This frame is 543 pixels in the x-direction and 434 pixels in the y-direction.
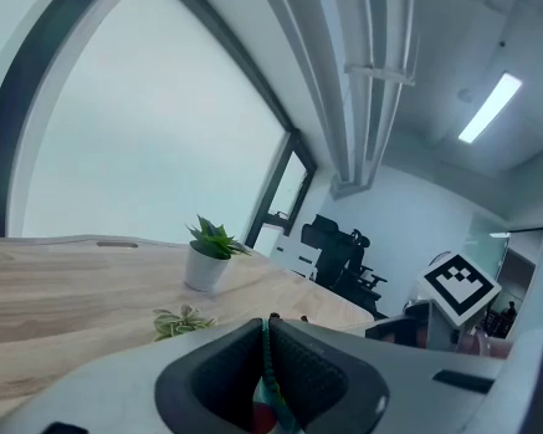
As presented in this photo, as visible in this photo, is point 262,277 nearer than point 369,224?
Yes

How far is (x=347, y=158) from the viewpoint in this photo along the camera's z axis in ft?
7.649

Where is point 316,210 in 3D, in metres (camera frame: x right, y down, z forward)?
(0.589, -0.085, 2.445)

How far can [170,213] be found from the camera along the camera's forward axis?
960mm

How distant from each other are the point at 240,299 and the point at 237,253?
125 millimetres

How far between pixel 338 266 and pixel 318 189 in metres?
1.028

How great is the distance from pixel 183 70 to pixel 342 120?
1.374 meters

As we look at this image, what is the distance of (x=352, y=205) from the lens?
3.137 metres

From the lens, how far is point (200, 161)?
3.338ft

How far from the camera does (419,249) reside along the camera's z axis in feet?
8.548

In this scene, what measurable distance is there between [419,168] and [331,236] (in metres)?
2.266

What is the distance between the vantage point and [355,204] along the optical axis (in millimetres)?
3115

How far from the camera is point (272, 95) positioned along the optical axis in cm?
124.1

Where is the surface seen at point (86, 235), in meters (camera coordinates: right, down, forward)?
(-0.509, 0.043, 0.381)

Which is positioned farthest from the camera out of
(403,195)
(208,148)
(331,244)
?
(403,195)

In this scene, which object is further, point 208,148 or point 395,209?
point 395,209

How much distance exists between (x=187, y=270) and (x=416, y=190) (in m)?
3.584

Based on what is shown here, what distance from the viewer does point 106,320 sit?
0.201 metres

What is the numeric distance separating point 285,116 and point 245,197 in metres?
0.759

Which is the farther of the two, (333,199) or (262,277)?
(333,199)

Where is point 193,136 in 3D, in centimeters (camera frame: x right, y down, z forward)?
(-40.9, -43.6, 91.2)

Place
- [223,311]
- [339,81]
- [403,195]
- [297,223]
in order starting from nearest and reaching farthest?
[223,311] < [339,81] < [297,223] < [403,195]

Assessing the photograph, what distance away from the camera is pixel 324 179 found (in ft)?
8.071
